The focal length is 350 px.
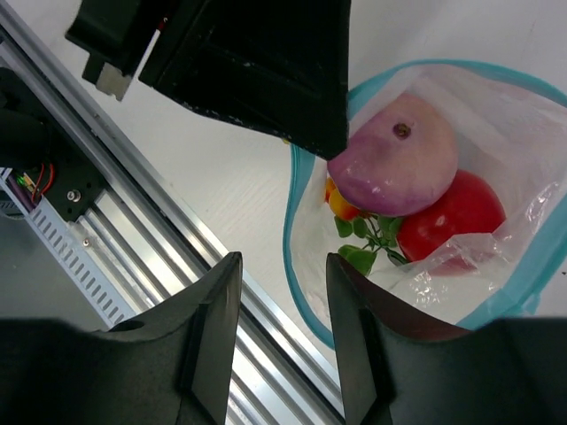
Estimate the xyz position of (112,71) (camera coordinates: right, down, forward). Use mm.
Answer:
(-43, -36, 85)

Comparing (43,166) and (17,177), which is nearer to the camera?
(43,166)

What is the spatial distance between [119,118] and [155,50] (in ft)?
1.056

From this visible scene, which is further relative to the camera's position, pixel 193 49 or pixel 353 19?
pixel 353 19

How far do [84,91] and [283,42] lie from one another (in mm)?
368

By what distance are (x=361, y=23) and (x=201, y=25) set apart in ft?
0.853

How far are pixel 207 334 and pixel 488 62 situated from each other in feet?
1.006

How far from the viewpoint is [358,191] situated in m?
0.196

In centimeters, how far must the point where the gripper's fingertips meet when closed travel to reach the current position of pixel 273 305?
20.2

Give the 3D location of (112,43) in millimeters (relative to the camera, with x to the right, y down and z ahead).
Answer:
(-41, -41, 81)

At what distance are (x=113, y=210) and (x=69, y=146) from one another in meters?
0.088

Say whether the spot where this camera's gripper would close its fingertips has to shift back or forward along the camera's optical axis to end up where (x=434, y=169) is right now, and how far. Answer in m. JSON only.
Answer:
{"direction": "forward", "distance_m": 0.043}

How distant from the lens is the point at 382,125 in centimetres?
19.1

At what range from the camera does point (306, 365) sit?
0.335 meters

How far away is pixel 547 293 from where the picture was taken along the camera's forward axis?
0.906 feet

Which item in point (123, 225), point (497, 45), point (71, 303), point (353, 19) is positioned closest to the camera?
point (497, 45)

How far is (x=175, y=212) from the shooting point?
36.3 centimetres

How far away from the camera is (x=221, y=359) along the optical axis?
103mm

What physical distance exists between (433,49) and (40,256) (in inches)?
18.78

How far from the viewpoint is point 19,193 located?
1.375 ft

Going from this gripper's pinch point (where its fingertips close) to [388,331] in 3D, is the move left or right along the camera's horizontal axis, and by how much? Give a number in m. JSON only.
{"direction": "right", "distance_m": 0.022}

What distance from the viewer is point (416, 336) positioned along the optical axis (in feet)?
0.204

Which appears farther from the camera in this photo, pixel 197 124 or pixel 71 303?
pixel 71 303

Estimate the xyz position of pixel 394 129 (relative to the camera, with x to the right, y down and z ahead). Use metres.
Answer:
(0.059, -0.048, 0.191)

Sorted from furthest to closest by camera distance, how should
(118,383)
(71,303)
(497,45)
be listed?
1. (71,303)
2. (497,45)
3. (118,383)

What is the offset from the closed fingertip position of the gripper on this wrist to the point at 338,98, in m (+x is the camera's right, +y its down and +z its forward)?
(0.021, -0.063, -0.021)

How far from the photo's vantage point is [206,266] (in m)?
0.358
